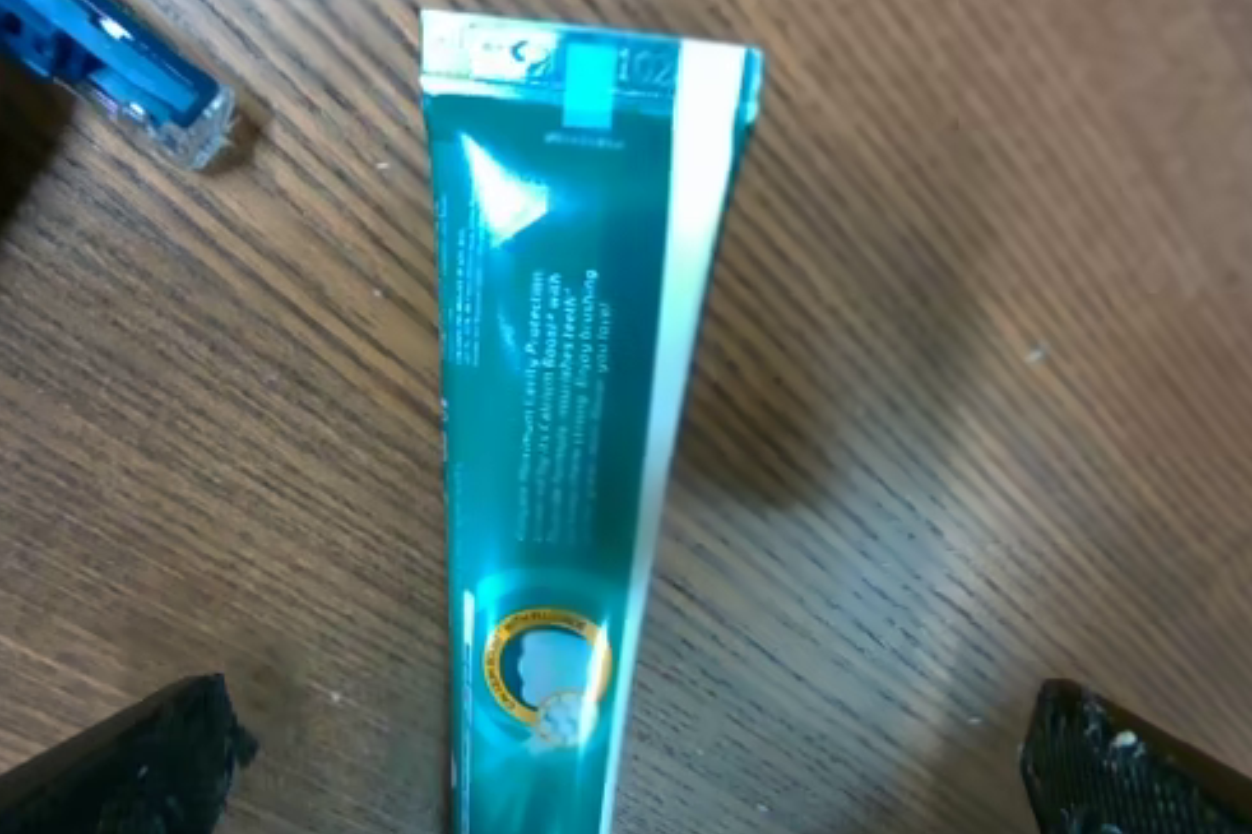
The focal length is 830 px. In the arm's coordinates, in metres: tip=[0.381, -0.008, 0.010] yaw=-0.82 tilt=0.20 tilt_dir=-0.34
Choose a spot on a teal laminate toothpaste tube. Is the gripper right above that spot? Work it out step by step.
Teal laminate toothpaste tube: at (590, 121)
Going straight down, the gripper lands at: (620, 697)
Offset right in the picture ≈ -0.002 m
Offset up in the picture ≈ 0.064 m
Picture right, in the arm's axes = (cos(yaw), sin(yaw)) = (cos(-0.82), sin(-0.82)) = (0.682, -0.731)
Picture up, in the arm's axes = (-sin(yaw), cos(yaw)) = (0.731, 0.682)
Move = offset right × picture right + offset up × picture up = -0.002 × (0.682, -0.731) + 0.064 × (0.731, 0.682) = (0.045, 0.045) m
Goal = tip + move = (0.381, -0.008) + (0.045, 0.045) = (0.426, 0.037) m
Length of the move = √(0.045² + 0.045²) = 0.064 m
Lined up (within 0.02 m)? 0.064 ≥ 0.02, so no
